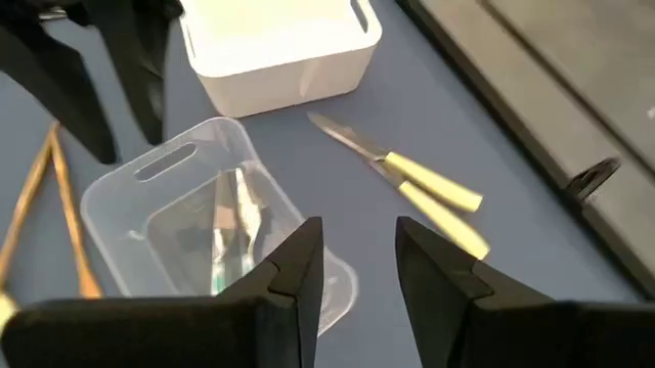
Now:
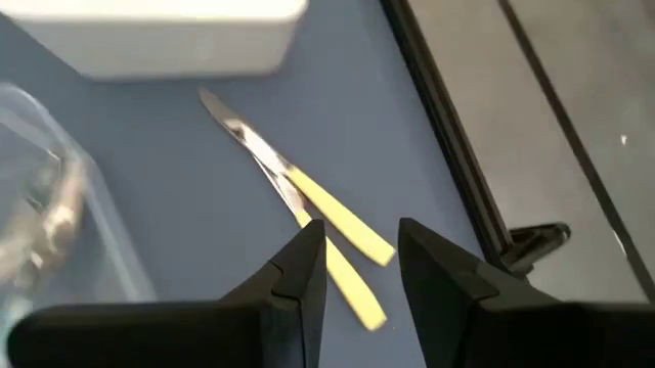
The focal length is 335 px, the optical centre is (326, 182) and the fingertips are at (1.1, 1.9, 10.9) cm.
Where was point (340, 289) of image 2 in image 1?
[446, 233]
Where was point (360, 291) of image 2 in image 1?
[462, 232]
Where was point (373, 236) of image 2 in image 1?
[462, 192]
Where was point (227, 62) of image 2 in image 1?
[325, 88]
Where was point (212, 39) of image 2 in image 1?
[312, 71]
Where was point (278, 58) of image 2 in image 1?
[358, 78]
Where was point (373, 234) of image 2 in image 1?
[461, 189]
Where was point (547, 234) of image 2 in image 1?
[599, 168]
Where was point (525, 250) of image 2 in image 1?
[585, 183]
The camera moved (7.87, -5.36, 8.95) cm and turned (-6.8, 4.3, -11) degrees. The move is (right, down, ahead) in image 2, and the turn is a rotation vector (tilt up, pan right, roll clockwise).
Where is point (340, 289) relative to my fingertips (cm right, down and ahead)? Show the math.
In image 1: (446, 233)
Lens distortion: small
Without the rotation = (446, 233) rotated by (6.8, -4.3, 11) degrees = (409, 211)
Parallax in y = 211 - 289 = -78 px
Pixels from centre = 211 - 182 = 29 px
Depth = (focal length * move down - pixels from centre * move ahead) / parallax = (335 * (-5.36) - 29 * 8.95) / (-78) = (-1795.6 - 259.55) / (-78) = -2055.15 / (-78) = 26.3 cm
Right of the camera = (x - centre x) * depth / focal length = (340 - 326) * 26.3 / 335 = 1.1 cm
Down from the camera = (y - centre y) * depth / focal length = (289 - 182) * 26.3 / 335 = 8.4 cm
From the fingertips = (right, down, depth) - fingertips = (1.1, 8.4, 26.3) - (1.1, 1.9, 10.9) = (0.0, 6.5, 15.4) cm
Between the fingers? no
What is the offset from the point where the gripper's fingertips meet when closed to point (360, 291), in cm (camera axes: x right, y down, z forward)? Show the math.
In image 1: (462, 232)
Lens distortion: small
Without the rotation = (462, 232) rotated by (6.8, -4.3, 11) degrees = (424, 213)
Parallax in y = 213 - 291 = -78 px
Pixels from centre = 213 - 182 = 31 px
Depth = (focal length * move down - pixels from centre * move ahead) / parallax = (335 * (-5.36) - 31 * 8.95) / (-78) = (-1795.6 - 277.45) / (-78) = -2073.05 / (-78) = 26.6 cm
Right of the camera = (x - centre x) * depth / focal length = (360 - 326) * 26.6 / 335 = 2.7 cm
Down from the camera = (y - centre y) * depth / focal length = (291 - 182) * 26.6 / 335 = 8.7 cm
From the fingertips = (right, down, depth) - fingertips = (2.7, 8.7, 26.6) - (1.1, 1.9, 10.9) = (1.6, 6.8, 15.7) cm
Between the fingers? no
